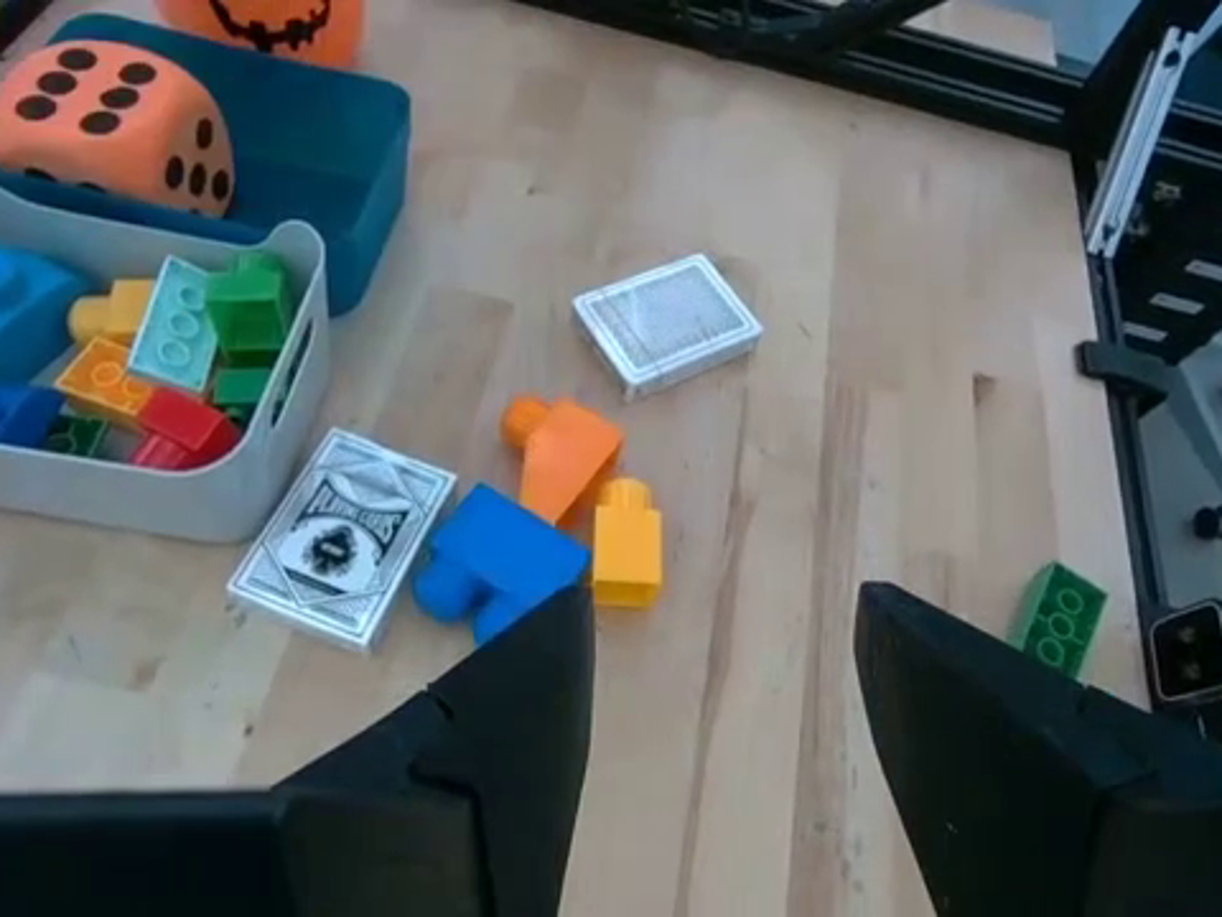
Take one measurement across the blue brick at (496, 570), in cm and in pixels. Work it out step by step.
Actual size: about 5.4 cm
Endpoints: (467, 617), (533, 514)
Apparent size = sqrt((533 - 467)^2 + (617 - 514)^2) = 122 px
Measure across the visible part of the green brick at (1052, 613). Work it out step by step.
Actual size: about 3.7 cm
Endpoints: (1024, 599), (1093, 634)
Apparent size = sqrt((1093 - 1024)^2 + (634 - 599)^2) = 77 px
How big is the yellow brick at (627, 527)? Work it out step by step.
Actual size: about 6.0 cm
Endpoints: (627, 480), (627, 607)
Apparent size = 607 - 480 = 127 px
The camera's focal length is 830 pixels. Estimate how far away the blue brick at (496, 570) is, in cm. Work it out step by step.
Distance from the camera = focal length * actual size / apparent size = 830 * 5.4 / 122 = 36.7 cm
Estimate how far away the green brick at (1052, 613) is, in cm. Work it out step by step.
Distance from the camera = focal length * actual size / apparent size = 830 * 3.7 / 77 = 39.9 cm
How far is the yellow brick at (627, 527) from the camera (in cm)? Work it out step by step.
Distance from the camera = focal length * actual size / apparent size = 830 * 6.0 / 127 = 39.2 cm
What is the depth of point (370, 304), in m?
0.456
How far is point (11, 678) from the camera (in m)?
0.333
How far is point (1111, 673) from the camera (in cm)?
42.2
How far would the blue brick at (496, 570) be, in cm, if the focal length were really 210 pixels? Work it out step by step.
Distance from the camera = focal length * actual size / apparent size = 210 * 5.4 / 122 = 9.3 cm
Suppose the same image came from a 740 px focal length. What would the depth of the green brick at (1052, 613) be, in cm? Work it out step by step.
Distance from the camera = focal length * actual size / apparent size = 740 * 3.7 / 77 = 35.6 cm
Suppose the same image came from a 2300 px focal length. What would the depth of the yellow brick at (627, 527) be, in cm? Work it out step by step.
Distance from the camera = focal length * actual size / apparent size = 2300 * 6.0 / 127 = 108.7 cm
